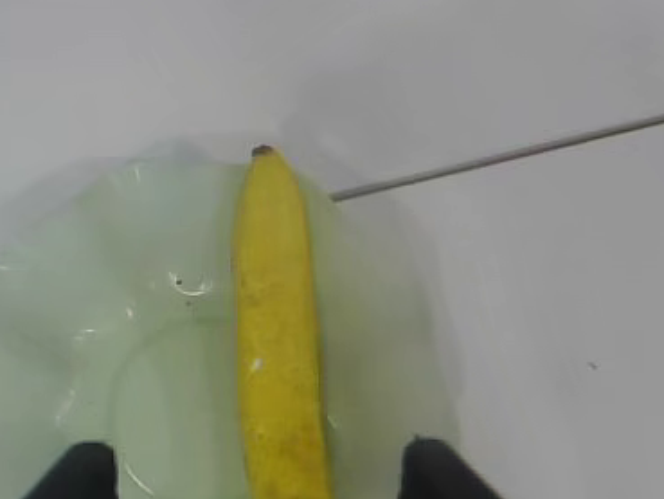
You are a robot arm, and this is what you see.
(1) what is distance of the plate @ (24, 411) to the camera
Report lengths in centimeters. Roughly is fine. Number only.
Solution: 38
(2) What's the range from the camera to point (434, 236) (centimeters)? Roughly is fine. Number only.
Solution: 46
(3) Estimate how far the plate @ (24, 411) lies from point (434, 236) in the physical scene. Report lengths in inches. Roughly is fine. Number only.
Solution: 9
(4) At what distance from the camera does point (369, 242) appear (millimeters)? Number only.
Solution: 442
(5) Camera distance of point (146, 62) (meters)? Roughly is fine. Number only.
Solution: 0.48
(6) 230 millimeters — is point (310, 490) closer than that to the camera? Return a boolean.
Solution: False
